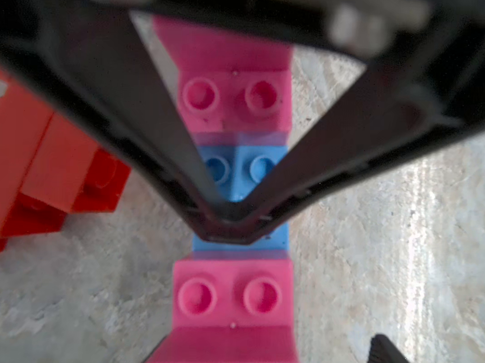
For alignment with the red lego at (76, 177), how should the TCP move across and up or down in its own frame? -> To center the red lego at (76, 177) on the tool axis, the gripper moves 69mm left and 40mm up.
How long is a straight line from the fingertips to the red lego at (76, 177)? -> The straight-line distance between the gripper tips and the red lego at (76, 177) is 85mm.
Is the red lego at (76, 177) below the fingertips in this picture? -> No.
